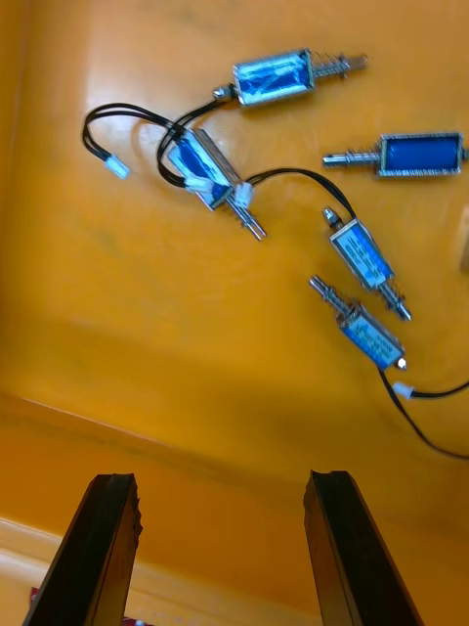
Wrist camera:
1. What distance is the surface at (445,72) from the camera at?
about 6.0 in
2. Can you tell how far the surface at (22,414) is from the camera?
about 7.9 in
3. What depth does the camera see the surface at (68,71) at?
about 6.5 in
4. Please identify which of the surface at (211,389) and the surface at (411,144) is nearest the camera.
the surface at (411,144)
5. Not the pixel distance, the real one: how far is the surface at (147,238) from the surface at (211,389)?
about 3.2 in
6. distance camera the surface at (147,238)
about 7.1 in
7. What's the z-distance of the surface at (67,275) from the camera?
about 7.4 in
